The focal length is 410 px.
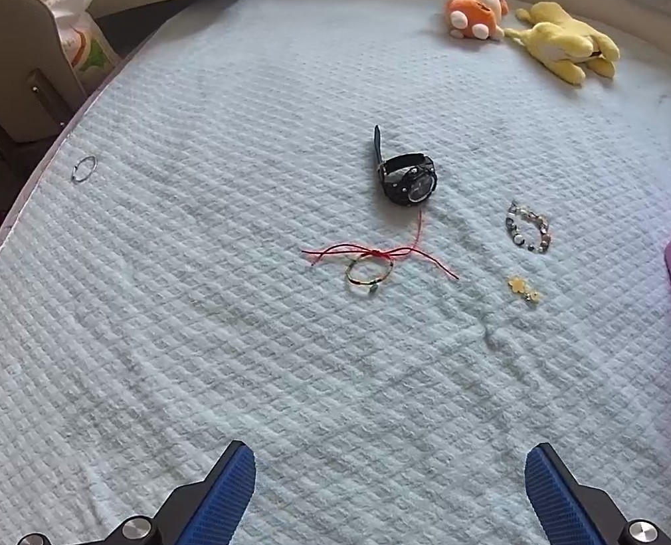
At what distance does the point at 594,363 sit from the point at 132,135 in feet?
2.326

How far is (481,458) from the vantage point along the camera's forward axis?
0.326 metres

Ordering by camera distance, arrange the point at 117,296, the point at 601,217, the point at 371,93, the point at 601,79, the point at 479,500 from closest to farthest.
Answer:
the point at 479,500
the point at 117,296
the point at 601,217
the point at 371,93
the point at 601,79

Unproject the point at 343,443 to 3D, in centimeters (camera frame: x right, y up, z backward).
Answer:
(0.4, -15.0, -33.7)

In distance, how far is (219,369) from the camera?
0.378m

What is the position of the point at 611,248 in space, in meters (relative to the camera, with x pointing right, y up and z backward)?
(0.363, 0.045, -0.455)

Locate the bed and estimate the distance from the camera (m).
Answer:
(258, 359), 0.382 m

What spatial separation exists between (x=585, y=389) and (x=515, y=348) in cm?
9.2

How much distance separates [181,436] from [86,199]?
37.5 cm

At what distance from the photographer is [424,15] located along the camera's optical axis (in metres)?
0.786

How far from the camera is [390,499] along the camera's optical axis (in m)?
0.310

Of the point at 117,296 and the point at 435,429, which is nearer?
the point at 435,429

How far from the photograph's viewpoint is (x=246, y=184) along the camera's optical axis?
0.501 m

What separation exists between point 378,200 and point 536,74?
1.633 ft

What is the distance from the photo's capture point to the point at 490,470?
321mm

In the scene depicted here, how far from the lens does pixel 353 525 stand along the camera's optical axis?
0.299 metres

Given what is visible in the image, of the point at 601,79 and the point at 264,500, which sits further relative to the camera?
the point at 601,79

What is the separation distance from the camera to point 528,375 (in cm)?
36.5
